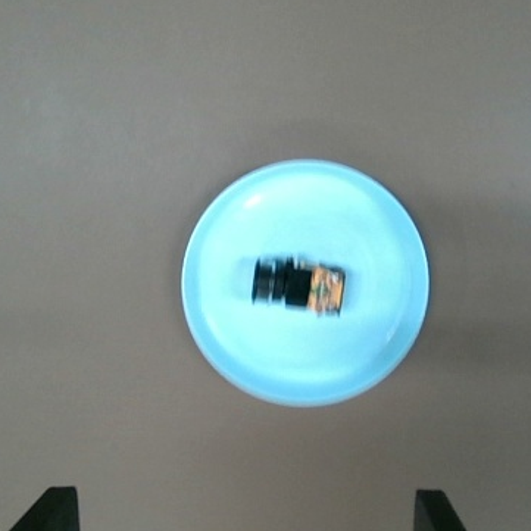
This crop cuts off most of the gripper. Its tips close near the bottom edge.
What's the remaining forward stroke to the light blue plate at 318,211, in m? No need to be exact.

About 0.27 meters

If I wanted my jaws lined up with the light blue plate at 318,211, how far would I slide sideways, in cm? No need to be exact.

Right: 4 centimeters

